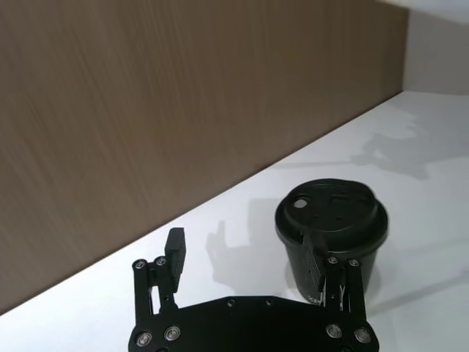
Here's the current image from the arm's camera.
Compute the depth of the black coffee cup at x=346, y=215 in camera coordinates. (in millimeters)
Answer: The z-distance from the camera to the black coffee cup at x=346, y=215 is 218 millimetres.
